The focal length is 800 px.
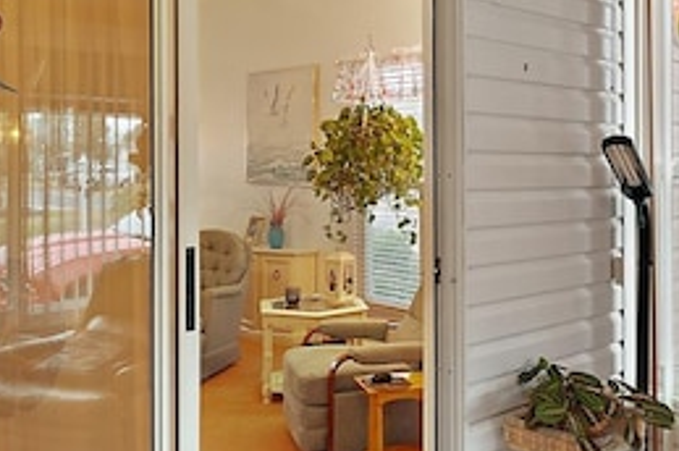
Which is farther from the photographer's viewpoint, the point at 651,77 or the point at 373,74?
the point at 373,74

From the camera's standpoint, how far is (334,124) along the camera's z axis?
4751mm

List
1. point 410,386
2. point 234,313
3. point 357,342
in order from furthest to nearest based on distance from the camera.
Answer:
point 234,313
point 357,342
point 410,386

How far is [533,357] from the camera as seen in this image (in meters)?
2.79

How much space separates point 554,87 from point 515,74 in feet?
0.78

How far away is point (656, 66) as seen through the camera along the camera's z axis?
298 centimetres

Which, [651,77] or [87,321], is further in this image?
[651,77]

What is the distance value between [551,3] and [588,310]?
117cm

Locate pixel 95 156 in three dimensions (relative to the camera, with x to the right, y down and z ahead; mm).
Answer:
(-545, -161, 1838)

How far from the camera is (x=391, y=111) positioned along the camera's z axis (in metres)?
4.75

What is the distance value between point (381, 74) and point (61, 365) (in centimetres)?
372

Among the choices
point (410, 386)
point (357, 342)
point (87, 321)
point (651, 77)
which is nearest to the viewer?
point (87, 321)

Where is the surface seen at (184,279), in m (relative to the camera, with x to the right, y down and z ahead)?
(-0.37, 0.13, 1.97)

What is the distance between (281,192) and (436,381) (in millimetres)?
3764

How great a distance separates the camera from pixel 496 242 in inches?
104

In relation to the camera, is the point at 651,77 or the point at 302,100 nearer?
the point at 651,77

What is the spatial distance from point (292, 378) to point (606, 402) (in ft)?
6.14

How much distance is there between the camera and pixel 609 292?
312cm

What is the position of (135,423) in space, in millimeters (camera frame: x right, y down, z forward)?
(-471, 457, 1932)

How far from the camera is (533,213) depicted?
276 centimetres

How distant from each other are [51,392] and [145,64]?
0.77m

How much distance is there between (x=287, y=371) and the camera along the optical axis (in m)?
4.17

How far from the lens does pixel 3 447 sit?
177 cm
